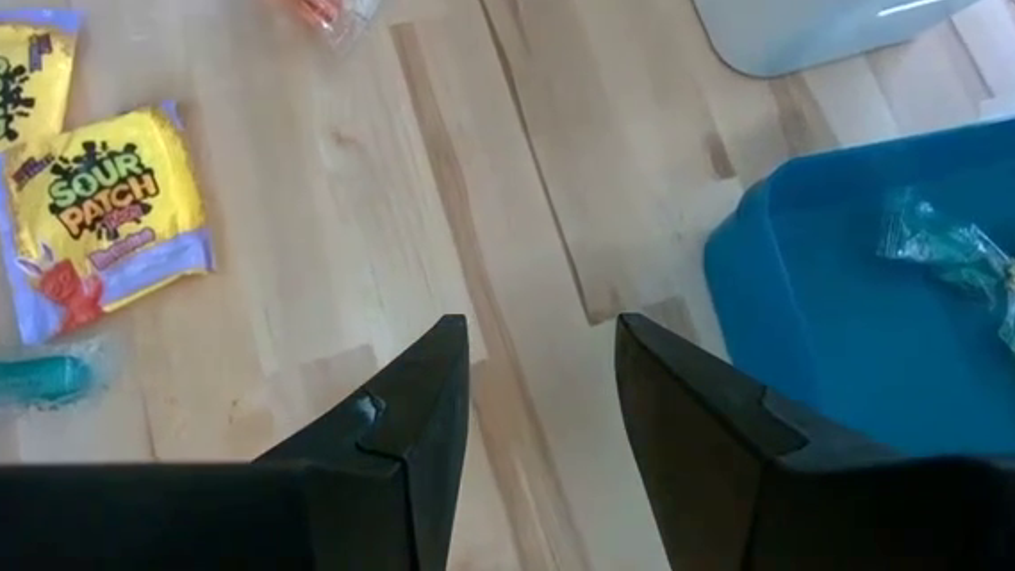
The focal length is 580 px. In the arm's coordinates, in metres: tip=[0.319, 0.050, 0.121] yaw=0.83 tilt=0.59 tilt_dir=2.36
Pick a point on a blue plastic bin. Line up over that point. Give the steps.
Blue plastic bin: pixel (851, 331)
Going straight down, the gripper lands at: (520, 366)
Offset right in the image ≈ 0.144 m
Offset up in the image ≈ 0.015 m
Image right, in the arm's axes = (cos(yaw), sin(yaw)) = (cos(0.83), sin(0.83)) = (0.675, 0.738)
Image up, in the arm's axes = (-sin(yaw), cos(yaw)) = (-0.738, 0.675)
Move = offset right × image right + offset up × image up = 0.144 × (0.675, 0.738) + 0.015 × (-0.738, 0.675) = (0.086, 0.116) m
Target = tip + move = (0.319, 0.050) + (0.086, 0.116) = (0.405, 0.166) m
Length of the move = √(0.086² + 0.116²) = 0.144 m
Lined up already (within 0.02 m)? 0.144 ≥ 0.02, so no
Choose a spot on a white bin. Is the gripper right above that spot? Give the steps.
White bin: pixel (792, 15)
Going straight down, the gripper lands at: (520, 366)
Offset right in the image ≈ 0.104 m
Offset up in the image ≈ 0.131 m
Image right, in the arm's axes = (cos(yaw), sin(yaw)) = (cos(0.83), sin(0.83)) = (0.675, 0.738)
Image up, in the arm's axes = (-sin(yaw), cos(yaw)) = (-0.738, 0.675)
Move = offset right × image right + offset up × image up = 0.104 × (0.675, 0.738) + 0.131 × (-0.738, 0.675) = (-0.026, 0.165) m
Target = tip + move = (0.319, 0.050) + (-0.026, 0.165) = (0.293, 0.215) m
Length of the move = √((-0.026)² + 0.165²) = 0.167 m
Lined up (within 0.02 m)? 0.167 ≥ 0.02, so no
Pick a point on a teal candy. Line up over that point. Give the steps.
Teal candy: pixel (50, 380)
Going straight down, the gripper lands at: (520, 366)
Offset right in the image ≈ -0.172 m
Offset up in the image ≈ -0.008 m
Image right, in the arm's axes = (cos(yaw), sin(yaw)) = (cos(0.83), sin(0.83)) = (0.675, 0.738)
Image up, in the arm's axes = (-sin(yaw), cos(yaw)) = (-0.738, 0.675)
Move = offset right × image right + offset up × image up = -0.172 × (0.675, 0.738) + (-0.008) × (-0.738, 0.675) = (-0.110, -0.132) m
Target = tip + move = (0.319, 0.050) + (-0.110, -0.132) = (0.209, -0.082) m
Length of the move = √((-0.110)² + (-0.132)²) = 0.172 m
Lined up already (within 0.02 m)? 0.172 ≥ 0.02, so no
